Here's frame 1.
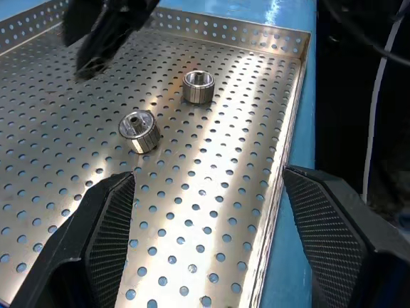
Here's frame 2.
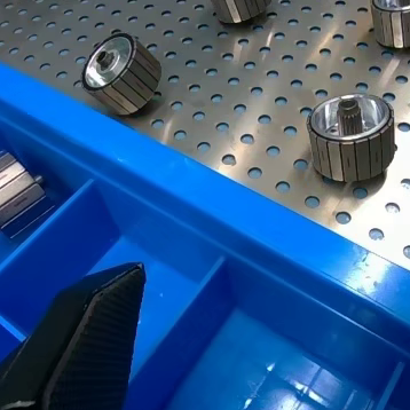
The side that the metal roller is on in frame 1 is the left.
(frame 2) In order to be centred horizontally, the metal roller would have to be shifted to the left.
